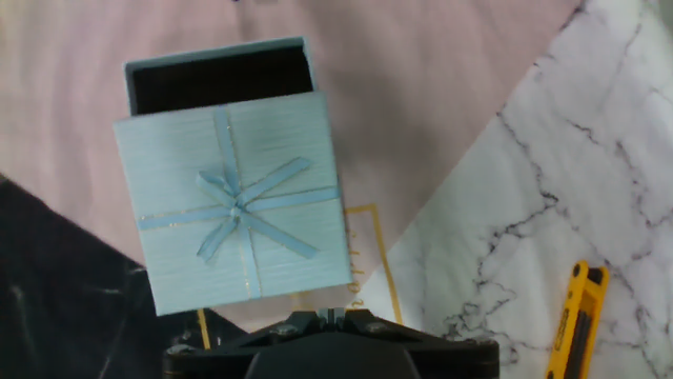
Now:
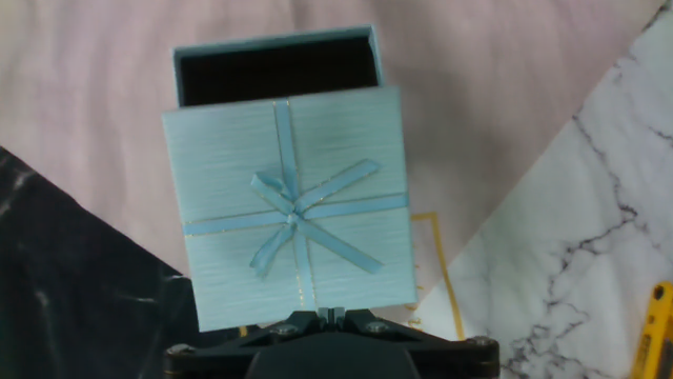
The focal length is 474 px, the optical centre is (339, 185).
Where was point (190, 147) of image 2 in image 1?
[140, 151]
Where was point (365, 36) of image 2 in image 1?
[300, 46]
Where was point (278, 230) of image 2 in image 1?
[222, 222]
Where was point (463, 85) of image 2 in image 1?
[398, 88]
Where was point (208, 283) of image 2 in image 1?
[161, 272]
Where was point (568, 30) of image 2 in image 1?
[492, 34]
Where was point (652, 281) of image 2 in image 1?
[572, 261]
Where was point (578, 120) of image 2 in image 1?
[502, 116]
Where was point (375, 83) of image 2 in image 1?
[310, 88]
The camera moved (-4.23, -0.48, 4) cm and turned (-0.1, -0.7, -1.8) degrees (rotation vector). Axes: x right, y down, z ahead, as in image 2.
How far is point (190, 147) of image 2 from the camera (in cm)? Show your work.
Match in image 1: (140, 151)
Lens distortion: small
With the camera's turn undone = (140, 151) rotated by (0.1, 0.7, 1.8) degrees = (148, 144)
Shift in x = 148 - 190 = -42 px
Pixels from centre = 148 - 339 = -191 px
Depth = (focal length · move right - pixels from centre · move ahead) / shift = (474 · (-4.23) - (-191) · 4) / (-42) = (-2005.02 - (-764)) / (-42) = -1241.02 / (-42) = 29.5 cm
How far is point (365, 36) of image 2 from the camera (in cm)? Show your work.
Match in image 1: (300, 46)
Lens distortion: small
With the camera's turn undone = (300, 46) rotated by (0.1, 0.7, 1.8) degrees = (310, 44)
Shift in x = 310 - 365 = -55 px
Pixels from centre = 310 - 339 = -29 px
Depth = (focal length · move right - pixels from centre · move ahead) / shift = (474 · (-4.23) - (-29) · 4) / (-55) = (-2005.02 - (-116)) / (-55) = -1889.02 / (-55) = 34.3 cm
